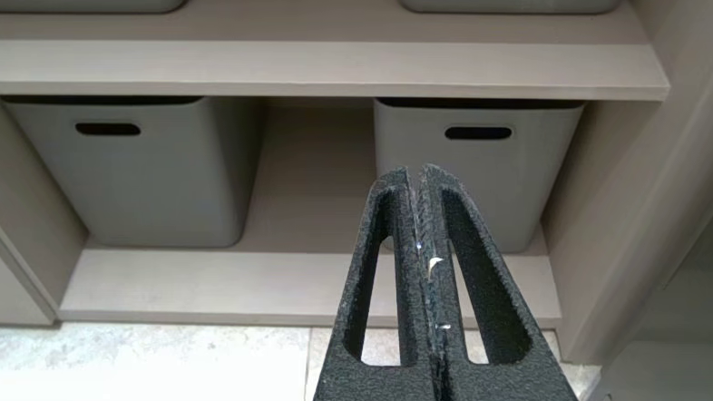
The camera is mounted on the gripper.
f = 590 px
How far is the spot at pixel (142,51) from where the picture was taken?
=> 53.7 centimeters
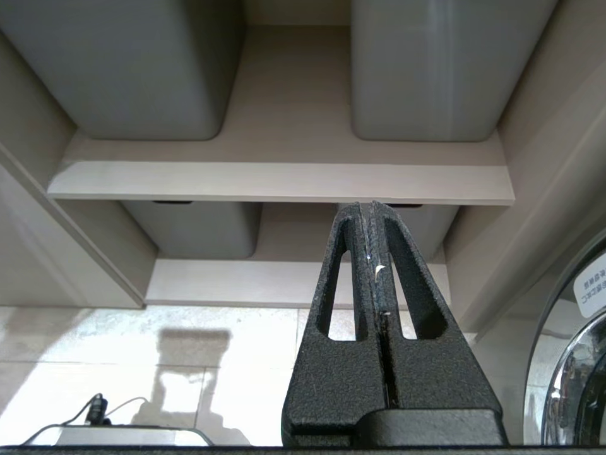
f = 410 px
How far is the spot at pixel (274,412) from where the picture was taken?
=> 81.9 centimeters
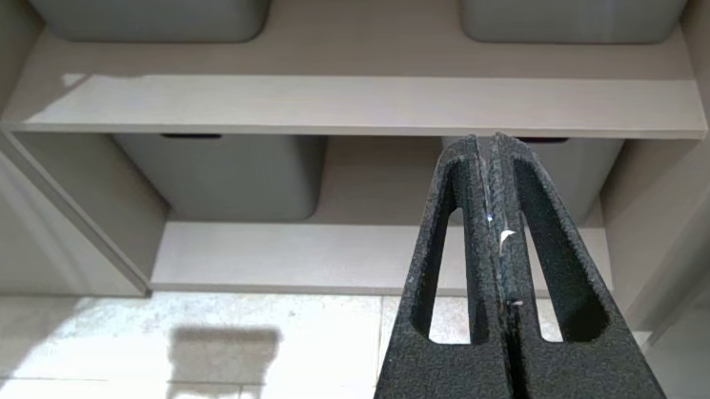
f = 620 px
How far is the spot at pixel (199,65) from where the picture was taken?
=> 64.1 centimeters
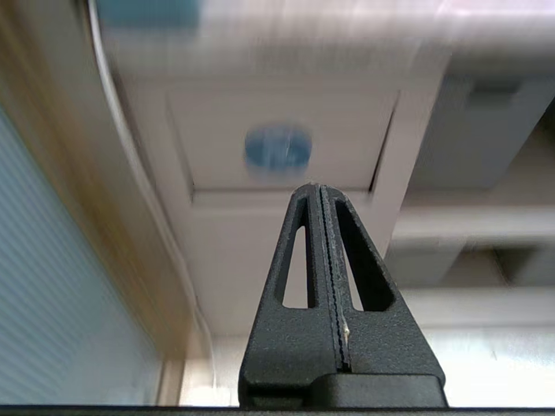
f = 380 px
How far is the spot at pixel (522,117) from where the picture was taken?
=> 62.5 centimeters
